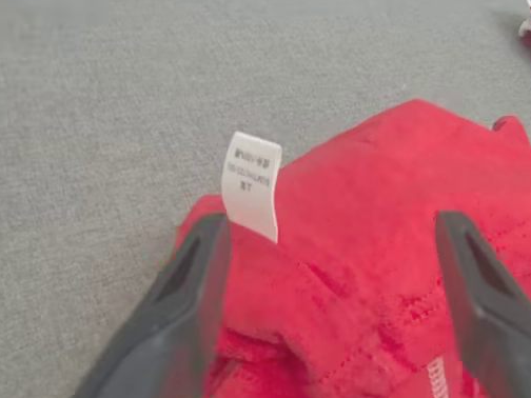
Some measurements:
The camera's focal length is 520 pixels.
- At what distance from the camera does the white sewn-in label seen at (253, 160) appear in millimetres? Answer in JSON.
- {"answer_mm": 160}
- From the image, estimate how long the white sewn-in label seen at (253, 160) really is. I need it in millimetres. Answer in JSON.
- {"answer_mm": 29}
